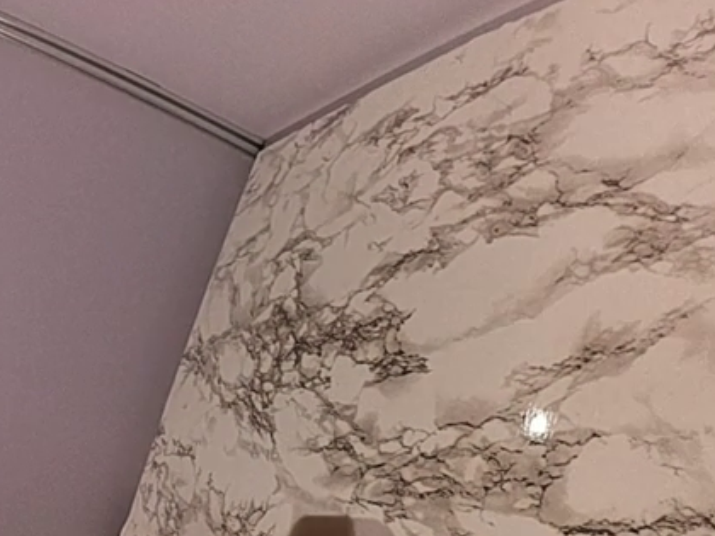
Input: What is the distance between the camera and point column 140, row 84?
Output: Approximately 0.891 m
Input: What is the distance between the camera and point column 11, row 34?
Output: Approximately 0.789 m
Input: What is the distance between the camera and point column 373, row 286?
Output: Approximately 0.513 m
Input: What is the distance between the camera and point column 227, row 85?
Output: Approximately 0.845 m
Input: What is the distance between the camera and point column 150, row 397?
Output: Approximately 0.877 m
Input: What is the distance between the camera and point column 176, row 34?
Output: Approximately 0.738 m
